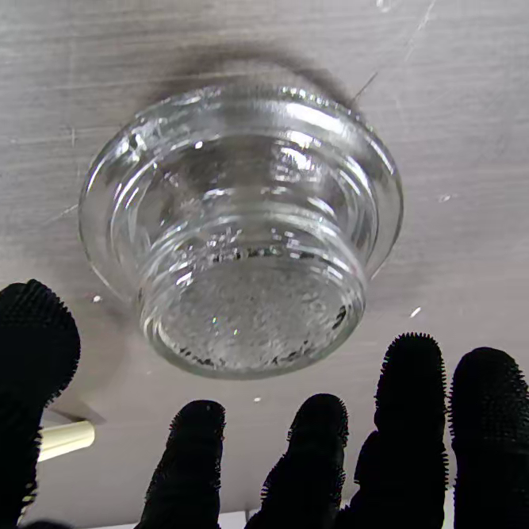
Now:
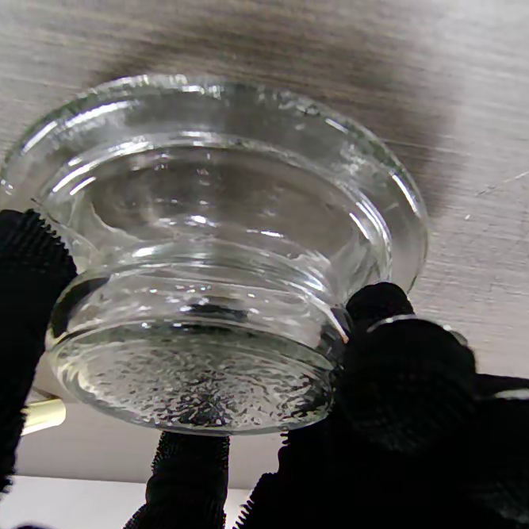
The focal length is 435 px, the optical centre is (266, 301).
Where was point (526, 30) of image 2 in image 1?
out of view
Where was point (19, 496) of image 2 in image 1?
out of view
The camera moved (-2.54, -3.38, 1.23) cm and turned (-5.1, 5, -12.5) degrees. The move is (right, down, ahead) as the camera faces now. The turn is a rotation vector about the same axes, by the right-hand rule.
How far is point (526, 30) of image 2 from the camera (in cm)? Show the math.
Match in image 1: out of view, so can't triangulate
Estimated depth: about 7.3 cm
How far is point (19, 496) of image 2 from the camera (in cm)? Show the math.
Match in image 1: out of view, so can't triangulate
Estimated depth: about 45.9 cm
